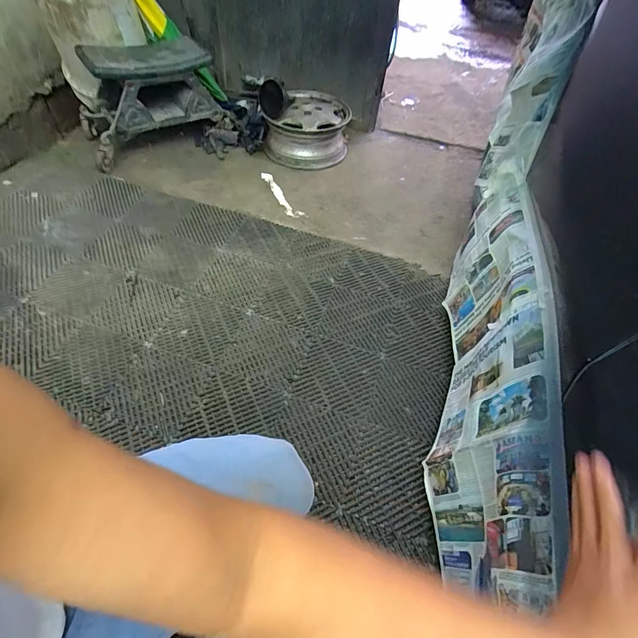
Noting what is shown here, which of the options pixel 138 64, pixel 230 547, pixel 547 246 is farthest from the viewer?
pixel 138 64

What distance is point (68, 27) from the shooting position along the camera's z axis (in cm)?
126.5

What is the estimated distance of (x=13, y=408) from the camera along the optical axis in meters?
0.189

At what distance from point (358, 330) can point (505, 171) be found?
0.584m

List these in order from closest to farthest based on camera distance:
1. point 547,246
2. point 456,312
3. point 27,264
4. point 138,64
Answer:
point 547,246, point 456,312, point 27,264, point 138,64

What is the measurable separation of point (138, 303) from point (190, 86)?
921 mm

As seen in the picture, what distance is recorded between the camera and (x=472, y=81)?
86.13 inches

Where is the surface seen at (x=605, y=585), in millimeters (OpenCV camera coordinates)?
(217, 202, 274)

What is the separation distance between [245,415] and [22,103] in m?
1.887

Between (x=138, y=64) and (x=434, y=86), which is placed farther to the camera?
(x=434, y=86)

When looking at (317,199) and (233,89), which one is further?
(233,89)

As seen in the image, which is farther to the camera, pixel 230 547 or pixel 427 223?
pixel 427 223

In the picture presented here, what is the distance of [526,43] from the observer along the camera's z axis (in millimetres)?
1134

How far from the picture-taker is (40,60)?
1.492 meters

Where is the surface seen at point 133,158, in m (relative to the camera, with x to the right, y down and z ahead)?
(-0.741, -0.643, 1.451)

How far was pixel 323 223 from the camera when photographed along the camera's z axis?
4.437 feet

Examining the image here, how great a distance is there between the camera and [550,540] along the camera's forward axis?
435 mm

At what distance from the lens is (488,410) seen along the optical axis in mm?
640

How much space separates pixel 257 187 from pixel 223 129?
40.2 cm

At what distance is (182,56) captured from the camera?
135.9cm

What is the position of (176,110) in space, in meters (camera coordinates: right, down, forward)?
(-0.558, -0.815, 1.418)

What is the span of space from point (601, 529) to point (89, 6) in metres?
1.921

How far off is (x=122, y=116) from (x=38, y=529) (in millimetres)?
1630
